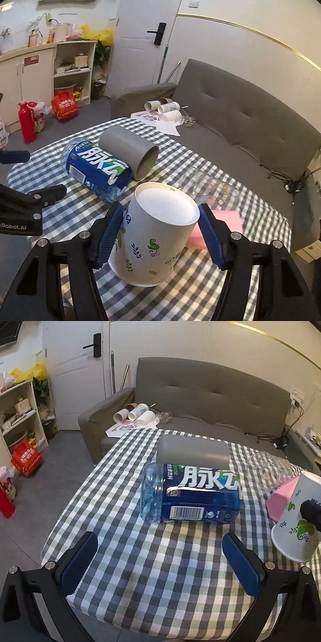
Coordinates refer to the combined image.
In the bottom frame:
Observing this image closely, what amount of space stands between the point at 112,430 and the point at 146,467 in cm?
77.2

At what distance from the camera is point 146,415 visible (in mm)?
882

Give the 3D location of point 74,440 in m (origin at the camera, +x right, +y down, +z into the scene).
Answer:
(-0.910, -0.452, 1.393)

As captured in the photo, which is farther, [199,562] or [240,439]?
[240,439]

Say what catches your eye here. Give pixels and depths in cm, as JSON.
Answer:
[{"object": "blue drink bottle", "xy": [190, 493], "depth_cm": 14.6}, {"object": "checked tablecloth", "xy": [140, 567], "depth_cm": 14.4}, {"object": "grey tube", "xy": [192, 451], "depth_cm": 19.9}, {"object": "pink box", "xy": [279, 499], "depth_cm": 17.4}]

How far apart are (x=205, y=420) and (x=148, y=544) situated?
1.023 metres

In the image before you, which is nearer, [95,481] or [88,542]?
[88,542]

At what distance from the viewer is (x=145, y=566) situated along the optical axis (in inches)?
5.74

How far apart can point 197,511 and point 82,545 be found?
11.2cm

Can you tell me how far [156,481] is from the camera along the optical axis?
0.149 m

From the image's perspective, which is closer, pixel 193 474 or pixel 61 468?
pixel 193 474

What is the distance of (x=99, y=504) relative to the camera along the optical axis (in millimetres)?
202

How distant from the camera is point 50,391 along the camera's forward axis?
1203 mm

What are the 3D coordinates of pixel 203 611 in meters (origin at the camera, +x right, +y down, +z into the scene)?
(0.045, 0.131, 0.109)

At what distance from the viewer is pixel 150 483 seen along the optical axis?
0.150 metres

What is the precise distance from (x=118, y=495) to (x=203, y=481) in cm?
12.5

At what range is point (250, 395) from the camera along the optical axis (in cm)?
79.2

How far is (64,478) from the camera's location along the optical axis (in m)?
0.985
